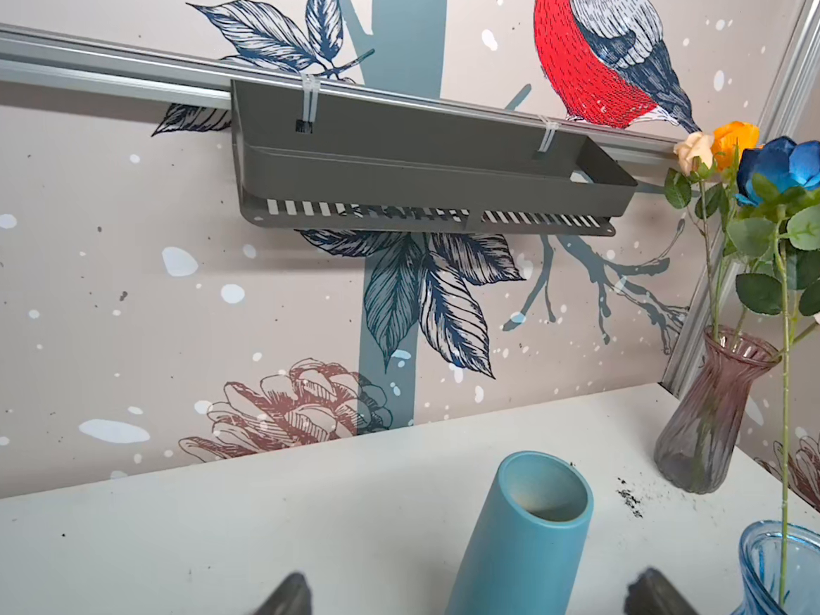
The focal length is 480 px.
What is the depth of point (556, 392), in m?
0.86
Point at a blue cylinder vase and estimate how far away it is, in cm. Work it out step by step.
Position in the image: (522, 557)
Endpoints: (458, 571), (566, 605)
Apparent size = √((566 − 458)² + (605 − 571)²) = 113 px
Real size ≈ 8.2 cm
Depth = focal length × real size / apparent size = 480 × 8.2 / 113 = 34.8 cm
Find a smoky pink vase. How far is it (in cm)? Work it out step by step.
Position in the image: (695, 443)
Endpoints: (679, 487), (746, 336)
Apparent size = √((746 − 679)² + (487 − 336)²) = 165 px
Real size ≈ 22.5 cm
Depth = focal length × real size / apparent size = 480 × 22.5 / 165 = 65.5 cm
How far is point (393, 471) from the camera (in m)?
0.63
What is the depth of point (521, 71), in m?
0.59
